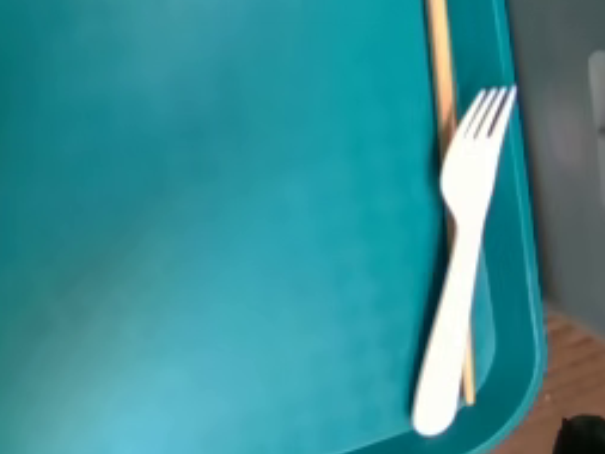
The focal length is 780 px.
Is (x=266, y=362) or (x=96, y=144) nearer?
(x=96, y=144)

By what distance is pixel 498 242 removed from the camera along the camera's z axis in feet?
1.130

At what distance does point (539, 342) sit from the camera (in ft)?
1.171

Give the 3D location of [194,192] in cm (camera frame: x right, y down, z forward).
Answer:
(-4.3, -1.4, 30.2)

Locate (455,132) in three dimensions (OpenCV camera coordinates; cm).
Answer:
(6.0, -3.8, 32.0)

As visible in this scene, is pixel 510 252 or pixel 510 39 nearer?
pixel 510 39

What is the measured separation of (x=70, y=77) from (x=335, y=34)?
102 millimetres

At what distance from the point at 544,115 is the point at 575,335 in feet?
0.406

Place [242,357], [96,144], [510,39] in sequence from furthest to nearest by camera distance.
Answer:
[242,357], [510,39], [96,144]

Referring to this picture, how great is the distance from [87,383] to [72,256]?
0.056m

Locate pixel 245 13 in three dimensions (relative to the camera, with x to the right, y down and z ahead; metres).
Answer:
(-0.022, -0.080, 0.285)

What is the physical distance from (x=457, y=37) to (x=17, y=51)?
16.9 centimetres

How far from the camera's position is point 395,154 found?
32.3 cm

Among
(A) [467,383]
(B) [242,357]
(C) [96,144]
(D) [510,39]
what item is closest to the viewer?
(C) [96,144]

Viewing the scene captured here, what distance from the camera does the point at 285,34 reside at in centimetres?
29.2

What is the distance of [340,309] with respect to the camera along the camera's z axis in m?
0.339

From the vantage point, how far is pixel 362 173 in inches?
12.63

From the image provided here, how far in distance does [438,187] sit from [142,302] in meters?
0.131

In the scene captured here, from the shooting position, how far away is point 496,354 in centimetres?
37.0

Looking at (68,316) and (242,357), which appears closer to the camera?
(68,316)

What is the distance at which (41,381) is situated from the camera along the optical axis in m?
0.310

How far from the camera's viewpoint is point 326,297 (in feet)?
1.099

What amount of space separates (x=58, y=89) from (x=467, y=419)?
232mm
